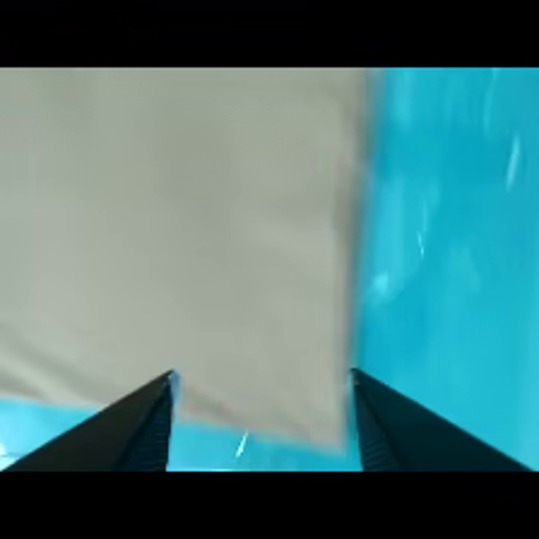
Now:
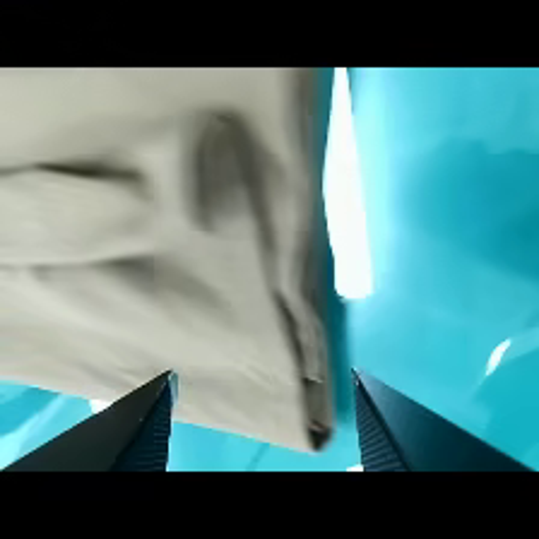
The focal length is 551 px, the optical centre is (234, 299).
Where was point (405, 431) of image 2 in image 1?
on the gripper
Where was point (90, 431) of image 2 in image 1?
on the gripper
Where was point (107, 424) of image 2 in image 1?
on the gripper
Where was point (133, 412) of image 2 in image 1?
on the gripper
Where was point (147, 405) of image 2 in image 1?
on the gripper
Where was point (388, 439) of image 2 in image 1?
on the gripper
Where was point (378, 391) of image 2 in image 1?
on the gripper
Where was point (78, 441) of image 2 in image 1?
on the gripper
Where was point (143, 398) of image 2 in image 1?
on the gripper
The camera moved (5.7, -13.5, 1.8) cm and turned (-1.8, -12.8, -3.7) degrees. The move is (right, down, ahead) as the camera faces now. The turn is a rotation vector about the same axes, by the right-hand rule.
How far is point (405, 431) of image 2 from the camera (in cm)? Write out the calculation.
Match in image 1: it moves with the camera, so can't triangulate
Estimated depth ≈ 13.0 cm
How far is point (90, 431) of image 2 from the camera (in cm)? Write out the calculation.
Match in image 1: it moves with the camera, so can't triangulate
Estimated depth ≈ 11.9 cm
